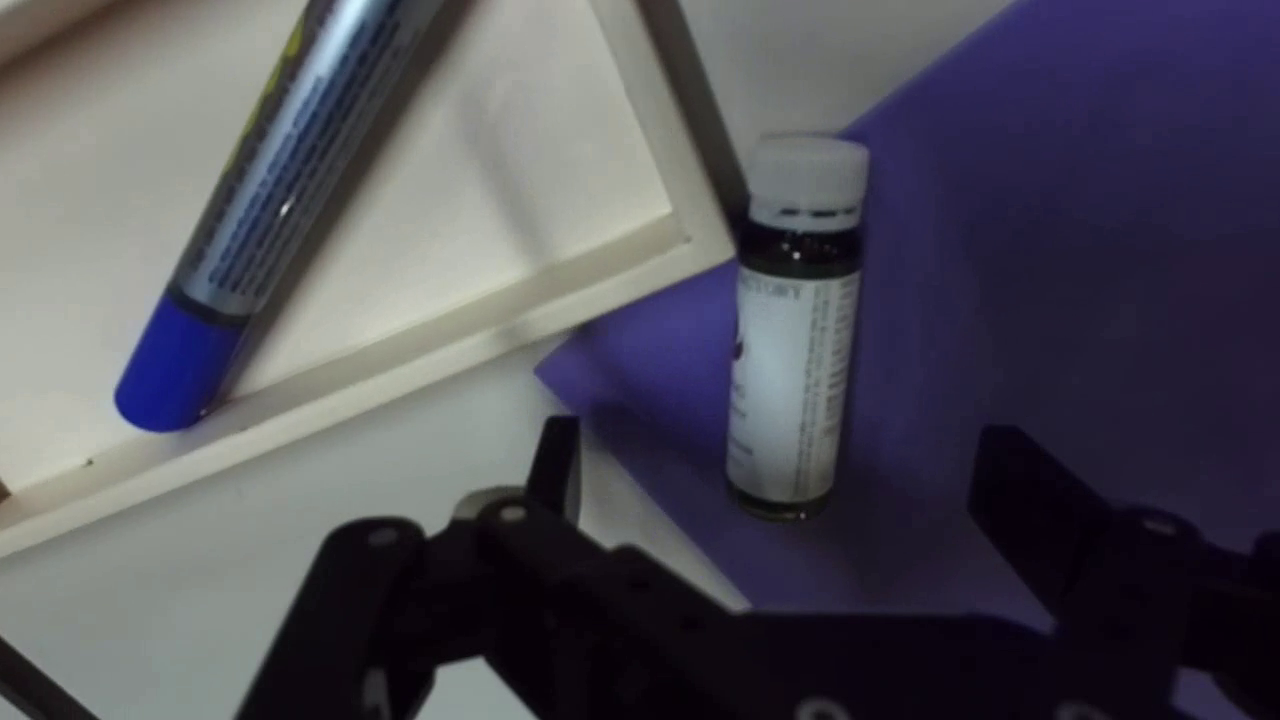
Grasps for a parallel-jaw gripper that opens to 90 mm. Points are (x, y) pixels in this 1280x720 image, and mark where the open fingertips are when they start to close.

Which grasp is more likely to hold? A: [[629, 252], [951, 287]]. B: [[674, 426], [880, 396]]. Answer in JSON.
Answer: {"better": "B", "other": "blocked"}

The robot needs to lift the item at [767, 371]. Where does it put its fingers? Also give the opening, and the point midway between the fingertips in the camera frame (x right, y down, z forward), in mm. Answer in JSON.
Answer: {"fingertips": [[683, 364], [879, 372]], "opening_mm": 43, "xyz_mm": [31, 1, 164]}

